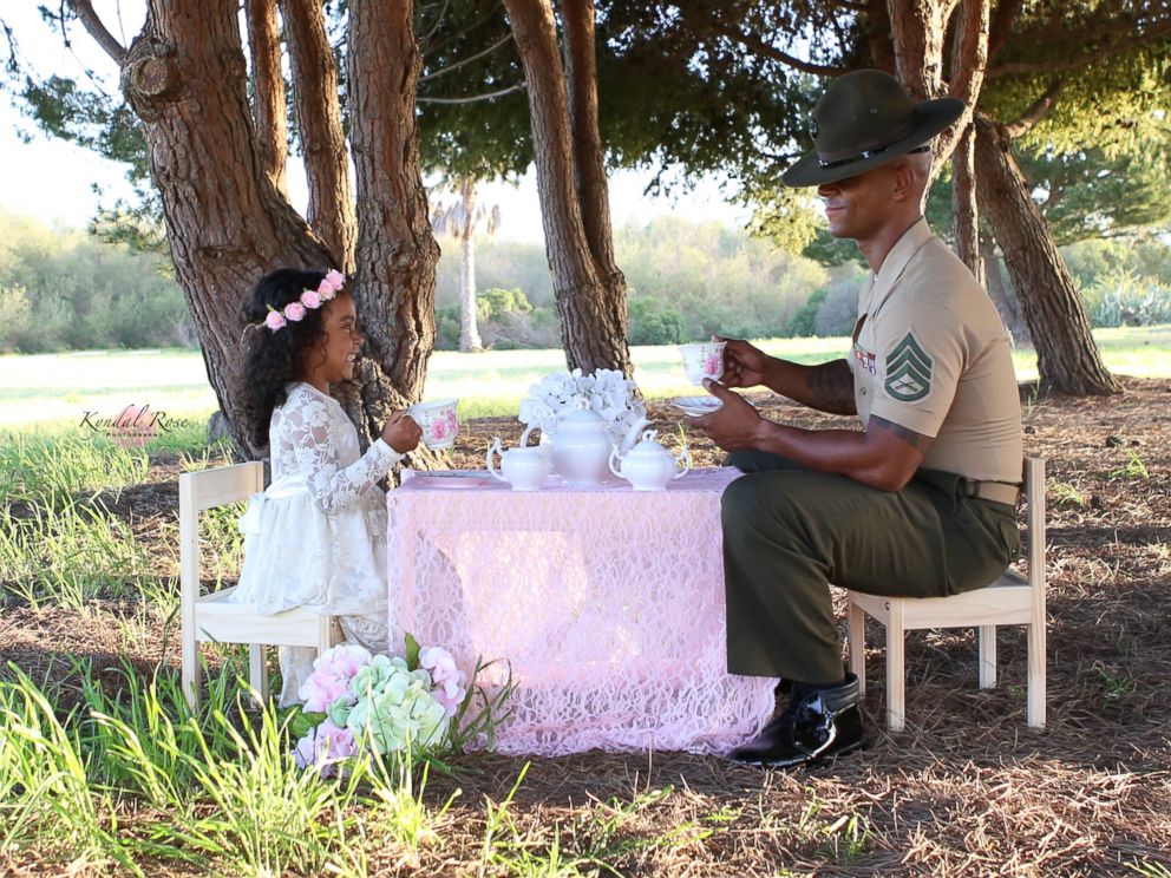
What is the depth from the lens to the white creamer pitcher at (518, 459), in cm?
264.3
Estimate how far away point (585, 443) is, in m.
2.654
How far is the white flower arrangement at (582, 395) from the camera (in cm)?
272.7
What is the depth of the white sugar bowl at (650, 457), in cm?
259.0
